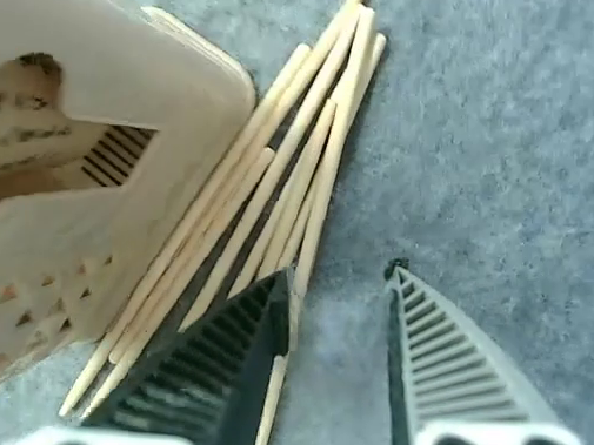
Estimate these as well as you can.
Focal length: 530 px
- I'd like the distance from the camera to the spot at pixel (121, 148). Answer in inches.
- 6.2 inches
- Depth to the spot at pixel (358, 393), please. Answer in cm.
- 22.0 centimetres
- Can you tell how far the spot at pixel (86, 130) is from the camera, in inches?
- 5.5 inches
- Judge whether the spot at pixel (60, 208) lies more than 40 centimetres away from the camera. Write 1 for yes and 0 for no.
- 0
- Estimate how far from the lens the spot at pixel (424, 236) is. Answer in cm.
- 20.7 centimetres
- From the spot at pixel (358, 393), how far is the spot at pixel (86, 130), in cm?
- 14.7 centimetres
